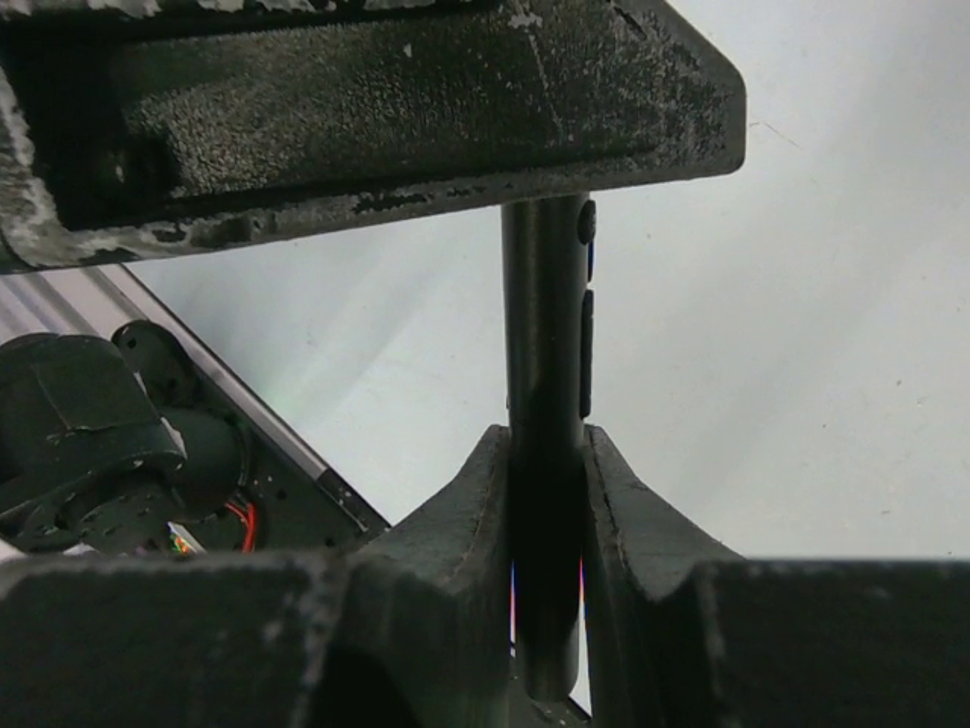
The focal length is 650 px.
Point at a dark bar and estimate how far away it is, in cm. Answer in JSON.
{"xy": [543, 223], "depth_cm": 9.3}
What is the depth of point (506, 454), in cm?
12.1
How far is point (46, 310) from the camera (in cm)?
42.5
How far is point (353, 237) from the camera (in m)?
0.399
